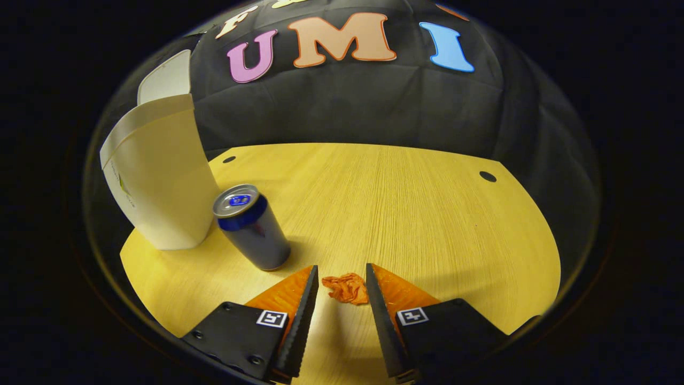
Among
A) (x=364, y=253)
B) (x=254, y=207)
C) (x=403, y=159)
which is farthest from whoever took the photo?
(x=403, y=159)

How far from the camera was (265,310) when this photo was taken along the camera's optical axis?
0.227 feet

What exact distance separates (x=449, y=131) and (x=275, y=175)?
52.8 centimetres

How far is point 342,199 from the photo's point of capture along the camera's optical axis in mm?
281

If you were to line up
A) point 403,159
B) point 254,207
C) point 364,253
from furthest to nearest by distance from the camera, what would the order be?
point 403,159 > point 364,253 > point 254,207

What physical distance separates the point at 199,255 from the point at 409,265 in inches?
11.74

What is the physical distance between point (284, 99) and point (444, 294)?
707 millimetres

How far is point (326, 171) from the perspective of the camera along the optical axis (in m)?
0.360

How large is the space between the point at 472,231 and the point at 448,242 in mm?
53

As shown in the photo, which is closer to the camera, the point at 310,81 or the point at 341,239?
the point at 341,239

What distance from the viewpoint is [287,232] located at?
0.233 meters

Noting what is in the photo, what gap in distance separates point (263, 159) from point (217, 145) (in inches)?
16.86

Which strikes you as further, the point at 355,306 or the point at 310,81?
the point at 310,81

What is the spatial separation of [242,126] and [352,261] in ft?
2.454

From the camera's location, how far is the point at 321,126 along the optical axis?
534mm

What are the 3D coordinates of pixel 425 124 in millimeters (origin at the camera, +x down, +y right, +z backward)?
(-295, 267, -436)

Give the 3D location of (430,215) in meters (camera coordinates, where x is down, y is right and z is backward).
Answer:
(0.010, 0.138, -0.236)

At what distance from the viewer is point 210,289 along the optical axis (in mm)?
158

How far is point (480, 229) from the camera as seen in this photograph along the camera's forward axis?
0.200 m

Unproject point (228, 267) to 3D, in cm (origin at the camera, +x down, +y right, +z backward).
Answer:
(8.7, -14.6, -18.8)

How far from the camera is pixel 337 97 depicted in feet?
1.467

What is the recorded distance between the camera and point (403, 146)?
20.06 inches

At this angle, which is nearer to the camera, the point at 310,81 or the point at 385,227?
the point at 385,227
